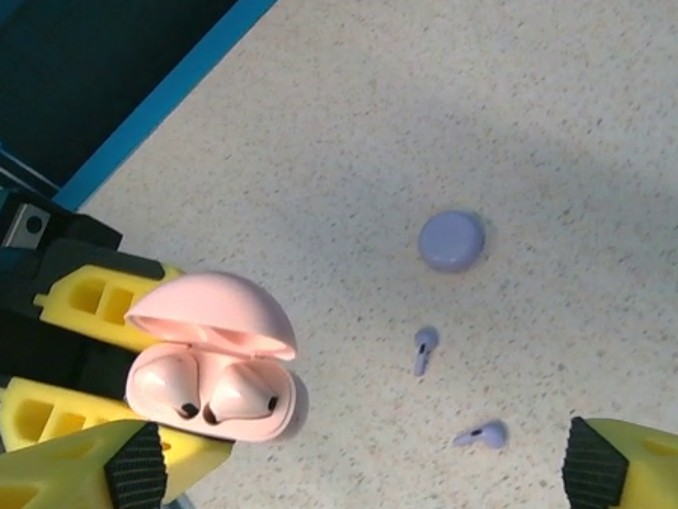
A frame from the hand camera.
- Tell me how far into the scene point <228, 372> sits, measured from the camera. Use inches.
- around 5.9 inches
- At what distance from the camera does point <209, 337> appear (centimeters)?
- around 15.5 centimeters
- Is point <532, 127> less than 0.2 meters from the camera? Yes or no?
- no
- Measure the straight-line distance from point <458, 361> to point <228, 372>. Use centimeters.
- around 29.9 centimeters
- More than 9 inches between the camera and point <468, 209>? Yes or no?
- yes
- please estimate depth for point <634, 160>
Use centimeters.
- around 43.3 centimeters
